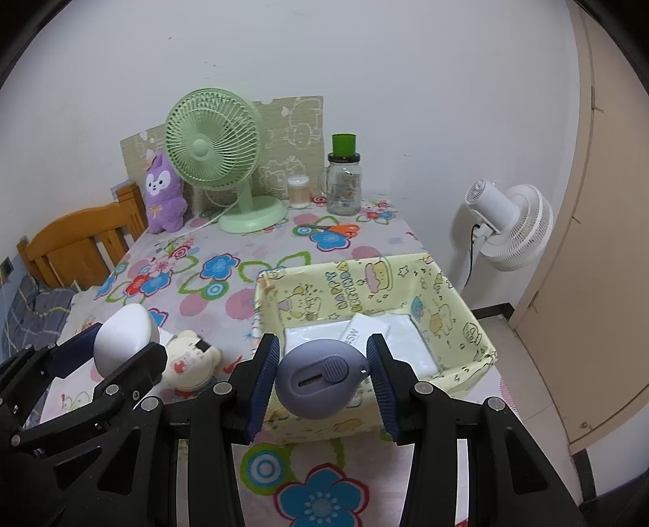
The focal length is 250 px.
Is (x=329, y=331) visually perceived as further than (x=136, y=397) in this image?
Yes

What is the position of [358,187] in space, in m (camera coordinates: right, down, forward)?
(0.081, -0.204, 0.535)

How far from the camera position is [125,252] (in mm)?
664

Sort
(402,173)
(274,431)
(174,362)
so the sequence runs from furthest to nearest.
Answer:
(402,173), (174,362), (274,431)

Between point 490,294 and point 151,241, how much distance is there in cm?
144.7

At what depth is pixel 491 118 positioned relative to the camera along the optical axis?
0.527m

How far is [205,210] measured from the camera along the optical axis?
651 millimetres

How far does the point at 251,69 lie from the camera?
0.434 metres

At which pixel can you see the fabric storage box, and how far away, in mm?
(458, 324), 212 mm

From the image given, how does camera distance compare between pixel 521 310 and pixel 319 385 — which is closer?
pixel 319 385

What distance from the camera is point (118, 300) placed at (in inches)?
14.58

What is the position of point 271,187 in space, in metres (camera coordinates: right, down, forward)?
(-0.142, -0.249, 0.650)

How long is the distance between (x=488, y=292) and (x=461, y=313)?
1132 mm

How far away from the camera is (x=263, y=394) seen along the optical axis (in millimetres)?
85

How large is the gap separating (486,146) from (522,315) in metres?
0.946

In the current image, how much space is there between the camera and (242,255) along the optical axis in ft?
1.512

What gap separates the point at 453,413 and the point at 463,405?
1.3 cm

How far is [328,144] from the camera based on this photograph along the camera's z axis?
588 millimetres
